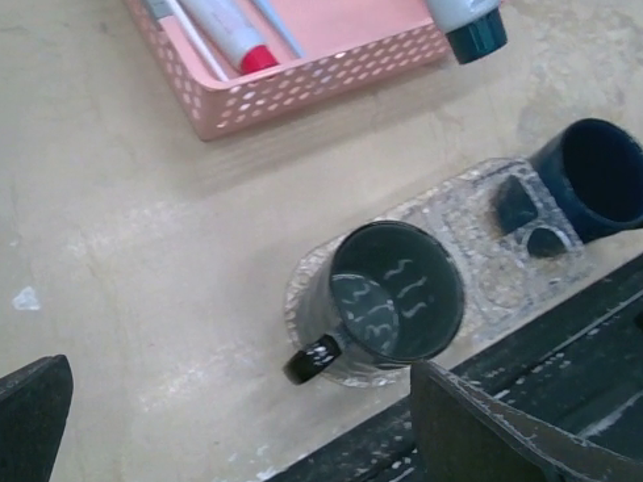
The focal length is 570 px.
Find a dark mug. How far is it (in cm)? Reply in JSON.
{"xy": [380, 309], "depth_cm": 42.1}
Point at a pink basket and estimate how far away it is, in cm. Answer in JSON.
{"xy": [350, 4], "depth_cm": 52.7}
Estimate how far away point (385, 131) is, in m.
0.492
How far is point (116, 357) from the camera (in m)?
0.382
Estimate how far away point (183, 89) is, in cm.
42.5
